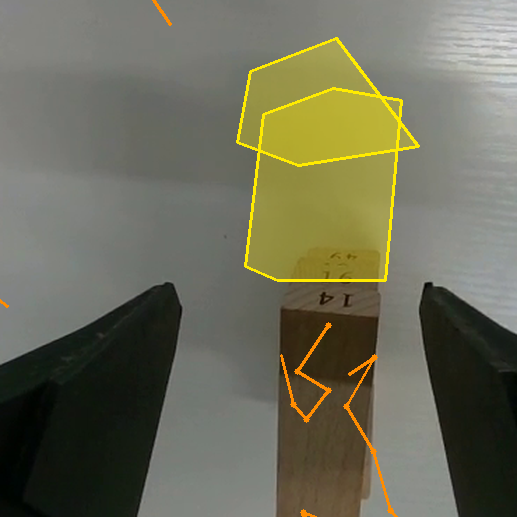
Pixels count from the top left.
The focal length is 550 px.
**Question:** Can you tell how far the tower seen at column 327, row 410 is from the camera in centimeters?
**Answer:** It's about 14.1cm away.

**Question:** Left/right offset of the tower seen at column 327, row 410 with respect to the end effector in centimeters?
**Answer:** Close to 0.8cm to the right.

